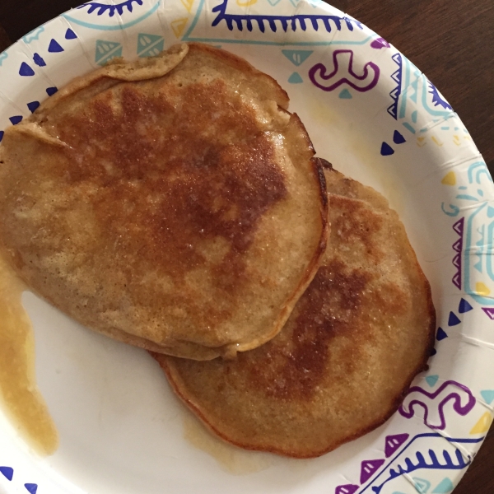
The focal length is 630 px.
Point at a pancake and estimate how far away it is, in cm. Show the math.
Pixel: (326, 343)
Opposite edges: (240, 445), (407, 240)
Span in the image = sqrt((407 - 240)**2 + (445 - 240)**2) = 264 px
Physical span ~ 11.7 cm
Distance = focal length * physical span / span in the image = 630 * 11.7 / 264 = 27.9 cm
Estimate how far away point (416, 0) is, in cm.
30.5
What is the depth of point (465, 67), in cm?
30.6
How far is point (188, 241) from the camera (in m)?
0.27
